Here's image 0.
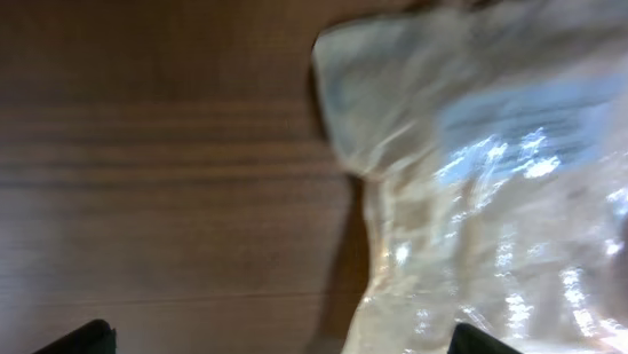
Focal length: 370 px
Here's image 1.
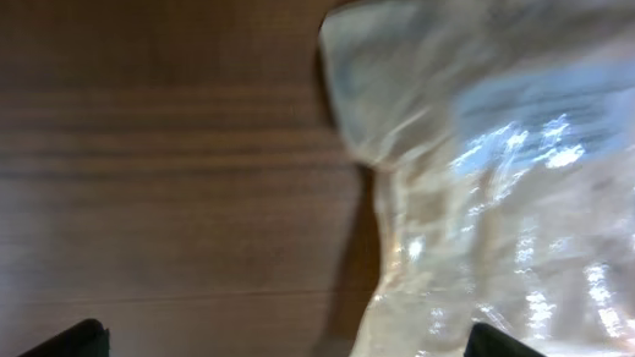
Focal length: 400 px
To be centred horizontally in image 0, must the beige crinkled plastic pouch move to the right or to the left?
left
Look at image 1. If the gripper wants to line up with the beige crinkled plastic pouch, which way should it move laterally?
right
